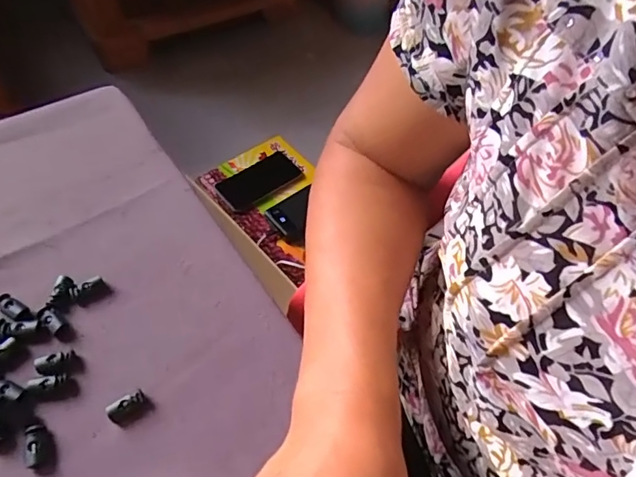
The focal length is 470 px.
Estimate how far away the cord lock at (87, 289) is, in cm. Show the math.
Edges: (70, 299), (107, 284)
Real size across the view ~ 2.6 cm
Apparent size = sqrt((107 - 70)**2 + (299 - 284)**2) = 40 px
Distance from the camera = focal length * real size / apparent size = 470 * 2.6 / 40 = 30.6 cm
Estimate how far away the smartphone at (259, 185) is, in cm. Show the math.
Edges: (225, 201), (292, 162)
Real size across the view ~ 15.0 cm
Apparent size = sqrt((292 - 225)**2 + (201 - 162)**2) = 78 px
Distance from the camera = focal length * real size / apparent size = 470 * 15.0 / 78 = 90.4 cm
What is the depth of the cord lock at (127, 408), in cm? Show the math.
Edges: (108, 418), (146, 395)
Real size across the view ~ 2.5 cm
Apparent size = sqrt((146 - 108)**2 + (418 - 395)**2) = 44 px
Distance from the camera = focal length * real size / apparent size = 470 * 2.5 / 44 = 26.7 cm
